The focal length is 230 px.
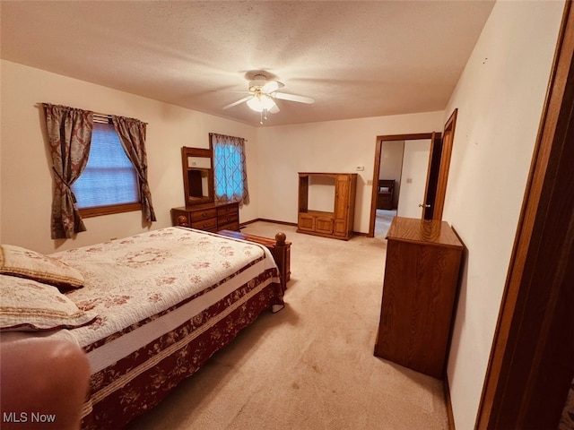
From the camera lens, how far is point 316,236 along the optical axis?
4734 millimetres

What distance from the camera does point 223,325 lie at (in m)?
1.64

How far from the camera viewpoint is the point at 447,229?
1771 millimetres

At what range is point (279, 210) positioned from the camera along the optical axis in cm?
566

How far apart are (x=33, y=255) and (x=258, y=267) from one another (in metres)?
1.45

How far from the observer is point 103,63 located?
221 cm

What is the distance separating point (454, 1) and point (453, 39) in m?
0.47

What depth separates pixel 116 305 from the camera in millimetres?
1195

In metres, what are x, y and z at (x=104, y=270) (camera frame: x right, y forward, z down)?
(-1.29, 1.60, 0.40)

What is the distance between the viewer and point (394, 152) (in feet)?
24.8

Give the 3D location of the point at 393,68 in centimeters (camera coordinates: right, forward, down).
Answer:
(105, 223, -145)

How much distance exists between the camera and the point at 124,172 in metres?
3.16

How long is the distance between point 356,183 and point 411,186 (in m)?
1.23

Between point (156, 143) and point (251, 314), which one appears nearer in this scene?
point (251, 314)

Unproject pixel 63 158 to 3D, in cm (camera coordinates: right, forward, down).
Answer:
(-250, 253, -64)

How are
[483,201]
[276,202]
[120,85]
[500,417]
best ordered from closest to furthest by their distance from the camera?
1. [500,417]
2. [483,201]
3. [120,85]
4. [276,202]

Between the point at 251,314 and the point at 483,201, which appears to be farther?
the point at 251,314

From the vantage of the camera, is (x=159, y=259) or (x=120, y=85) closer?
(x=159, y=259)

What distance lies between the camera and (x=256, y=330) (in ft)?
6.48

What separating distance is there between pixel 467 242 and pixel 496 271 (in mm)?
552

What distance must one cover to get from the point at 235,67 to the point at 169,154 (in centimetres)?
205

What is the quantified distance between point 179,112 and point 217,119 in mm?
815

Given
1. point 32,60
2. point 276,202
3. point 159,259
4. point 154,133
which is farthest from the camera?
point 276,202
